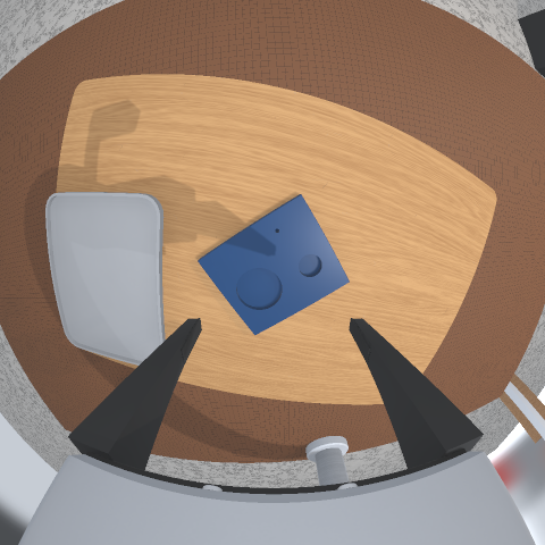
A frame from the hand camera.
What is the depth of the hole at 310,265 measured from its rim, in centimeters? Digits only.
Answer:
0.8
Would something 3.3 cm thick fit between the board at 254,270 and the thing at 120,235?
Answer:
yep
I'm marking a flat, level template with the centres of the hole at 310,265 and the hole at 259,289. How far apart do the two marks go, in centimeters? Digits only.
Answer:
6.3
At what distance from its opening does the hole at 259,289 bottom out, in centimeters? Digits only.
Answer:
0.6
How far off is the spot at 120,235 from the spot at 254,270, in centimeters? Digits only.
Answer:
16.9
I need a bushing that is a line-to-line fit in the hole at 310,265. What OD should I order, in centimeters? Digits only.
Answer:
2.7
